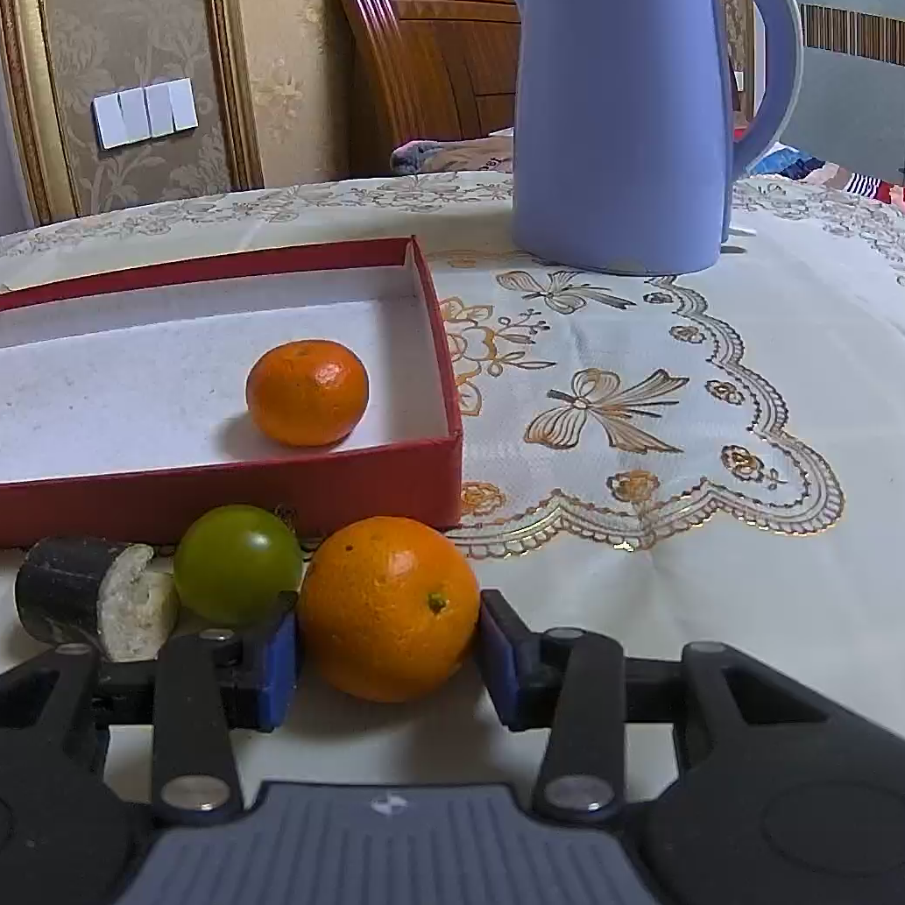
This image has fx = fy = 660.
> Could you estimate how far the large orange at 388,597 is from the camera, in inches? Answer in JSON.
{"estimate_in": 4.7}
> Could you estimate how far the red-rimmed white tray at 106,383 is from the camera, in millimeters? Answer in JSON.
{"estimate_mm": 300}
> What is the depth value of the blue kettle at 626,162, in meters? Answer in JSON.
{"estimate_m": 0.343}
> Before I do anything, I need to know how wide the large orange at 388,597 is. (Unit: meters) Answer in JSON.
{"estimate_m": 0.035}
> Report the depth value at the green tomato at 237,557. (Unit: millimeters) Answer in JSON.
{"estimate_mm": 159}
